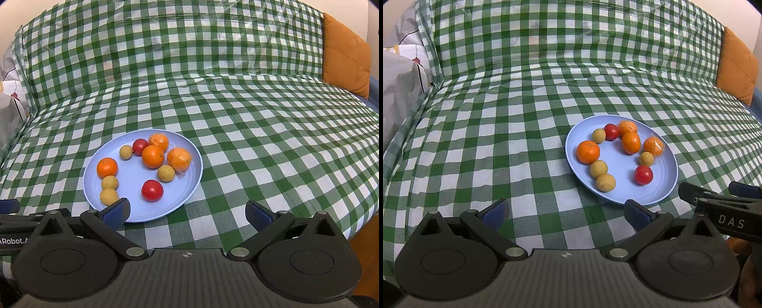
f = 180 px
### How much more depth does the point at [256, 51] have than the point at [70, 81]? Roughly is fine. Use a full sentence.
The offset in depth of the point at [256, 51] relative to the point at [70, 81] is 3 inches.

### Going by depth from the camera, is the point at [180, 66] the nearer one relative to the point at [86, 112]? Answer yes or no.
no

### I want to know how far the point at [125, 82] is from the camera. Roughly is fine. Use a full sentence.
The camera sees the point at [125, 82] at a depth of 23 inches.

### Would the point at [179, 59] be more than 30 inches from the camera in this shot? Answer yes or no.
no

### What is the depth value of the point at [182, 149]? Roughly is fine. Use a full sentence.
The point at [182, 149] appears at a camera distance of 11 inches.

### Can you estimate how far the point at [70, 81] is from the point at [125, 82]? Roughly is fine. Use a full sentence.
Measured in 3D, the distance from the point at [125, 82] to the point at [70, 81] is 9 inches.

